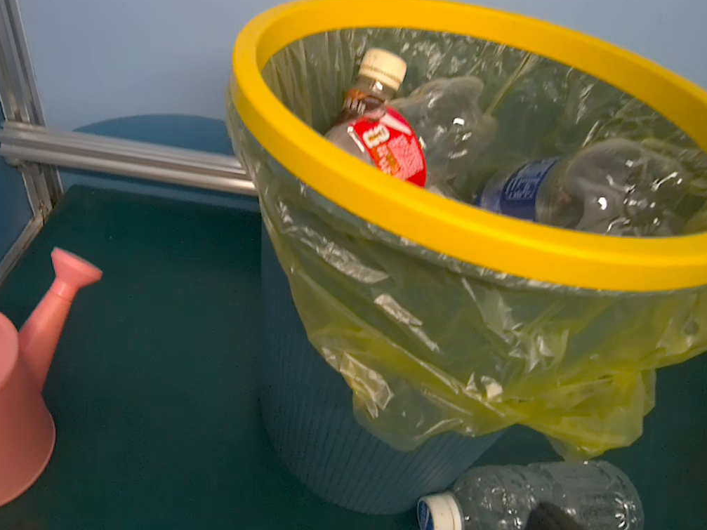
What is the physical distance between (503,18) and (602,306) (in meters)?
0.229

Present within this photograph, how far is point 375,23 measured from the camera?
33.2 cm

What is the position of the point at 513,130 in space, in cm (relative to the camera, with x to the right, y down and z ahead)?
(11.3, -9.2, 36.8)

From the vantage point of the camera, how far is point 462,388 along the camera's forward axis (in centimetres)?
21.7

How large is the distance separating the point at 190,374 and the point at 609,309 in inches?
13.92

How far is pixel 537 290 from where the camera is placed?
0.597 ft

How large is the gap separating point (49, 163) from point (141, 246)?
0.167m

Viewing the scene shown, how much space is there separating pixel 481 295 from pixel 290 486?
276mm

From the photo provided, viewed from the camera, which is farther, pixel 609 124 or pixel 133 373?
pixel 133 373

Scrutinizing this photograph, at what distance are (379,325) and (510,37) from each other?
23.5cm

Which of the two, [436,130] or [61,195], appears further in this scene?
[61,195]

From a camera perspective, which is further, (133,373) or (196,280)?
(196,280)

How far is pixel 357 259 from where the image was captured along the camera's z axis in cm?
20.9

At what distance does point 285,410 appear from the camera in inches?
13.66

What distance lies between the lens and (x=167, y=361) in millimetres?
436

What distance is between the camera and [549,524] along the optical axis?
0.091m

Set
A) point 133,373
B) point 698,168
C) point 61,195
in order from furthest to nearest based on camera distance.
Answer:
point 61,195, point 133,373, point 698,168

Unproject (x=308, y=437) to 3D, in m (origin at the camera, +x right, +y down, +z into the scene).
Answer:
(-0.035, 0.117, 0.342)

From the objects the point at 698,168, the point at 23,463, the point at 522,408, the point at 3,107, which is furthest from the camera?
the point at 3,107

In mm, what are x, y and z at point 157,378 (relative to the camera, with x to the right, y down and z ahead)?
(-186, 101, 421)

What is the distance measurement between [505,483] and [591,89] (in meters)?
0.268

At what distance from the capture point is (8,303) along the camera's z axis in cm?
43.2

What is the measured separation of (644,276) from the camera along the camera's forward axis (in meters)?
0.180
